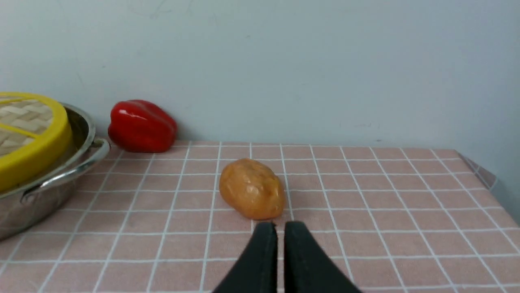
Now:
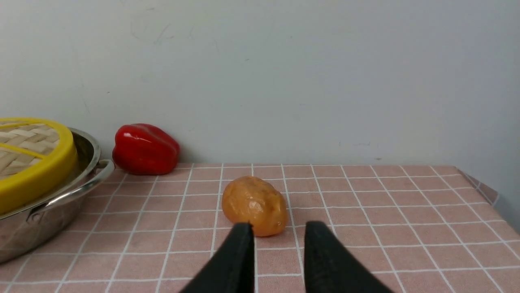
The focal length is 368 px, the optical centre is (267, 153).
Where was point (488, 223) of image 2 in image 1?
[486, 209]
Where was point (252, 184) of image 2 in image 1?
[250, 168]
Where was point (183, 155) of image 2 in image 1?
[180, 133]
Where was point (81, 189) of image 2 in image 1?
[76, 170]
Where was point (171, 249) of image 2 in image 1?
[168, 230]
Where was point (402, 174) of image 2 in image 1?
[402, 157]
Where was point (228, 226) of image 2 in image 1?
[225, 208]
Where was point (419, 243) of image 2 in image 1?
[415, 228]
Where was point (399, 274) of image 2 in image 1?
[395, 260]
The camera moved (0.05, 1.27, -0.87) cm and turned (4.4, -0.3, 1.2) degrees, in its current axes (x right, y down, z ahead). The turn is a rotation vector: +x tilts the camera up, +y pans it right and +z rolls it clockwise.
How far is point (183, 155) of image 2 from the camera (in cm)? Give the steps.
Same point in image 1: (180, 133)
Lens distortion: small
Without the rotation = (180, 133) rotated by (-4.4, 0.3, -1.2) degrees = (182, 163)
Disparity in y = 163 - 155 = 8 px, too small to triangulate
Estimated depth ≈ 61.7 cm
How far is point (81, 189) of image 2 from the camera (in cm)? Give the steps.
Same point in image 1: (76, 170)
Lens distortion: small
Without the rotation = (76, 170) rotated by (-4.4, 0.3, -1.2) degrees = (78, 202)
Disparity in y = 202 - 189 = 13 px
Pixels from centre = 202 - 153 = 49 px
Depth = (focal length * move down - pixels from centre * move ahead) / disparity = (368 * 1.27 - 49 * (-0.87)) / 13 = (467.36 - (-42.63)) / 13 = 509.99 / 13 = 39.2 cm
